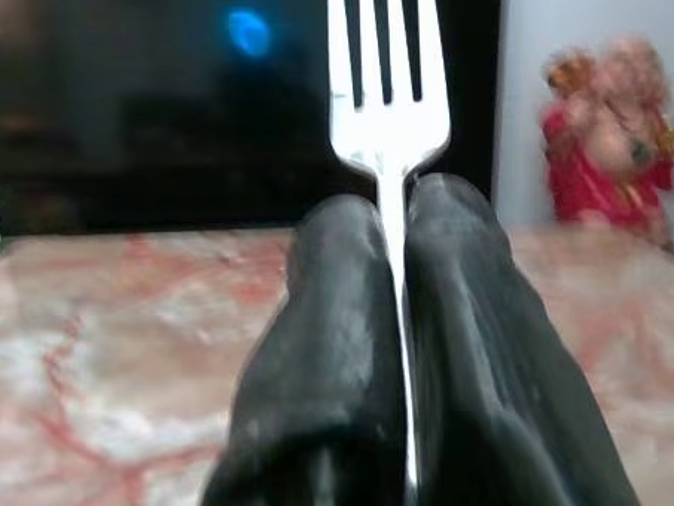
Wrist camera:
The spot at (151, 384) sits 18.8 in from the camera.
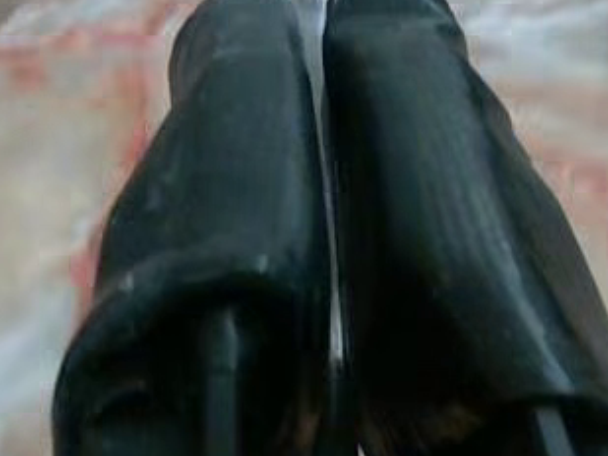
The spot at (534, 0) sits 20.3 in from the camera.
